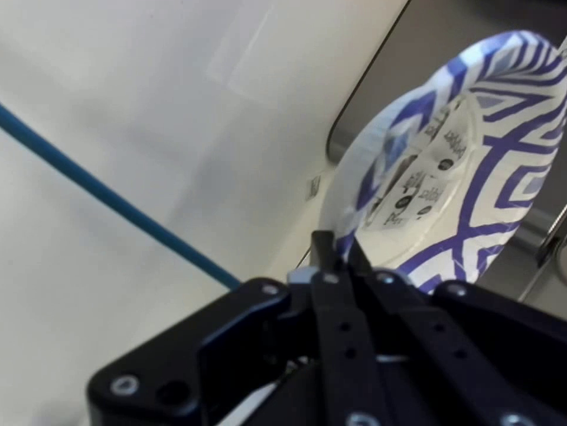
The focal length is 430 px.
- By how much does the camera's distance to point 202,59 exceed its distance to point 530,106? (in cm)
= 10.8
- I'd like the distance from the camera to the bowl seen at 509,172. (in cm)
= 20.9
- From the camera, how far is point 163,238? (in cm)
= 24.2
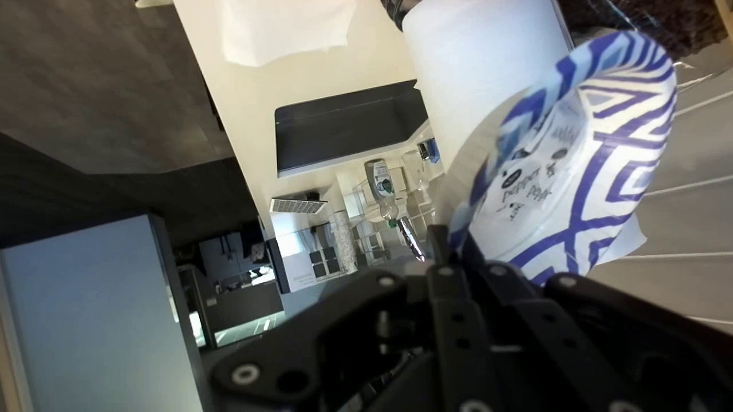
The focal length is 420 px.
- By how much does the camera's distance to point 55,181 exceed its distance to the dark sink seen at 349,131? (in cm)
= 187.7
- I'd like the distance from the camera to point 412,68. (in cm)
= 70.6
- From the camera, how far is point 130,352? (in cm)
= 435.4
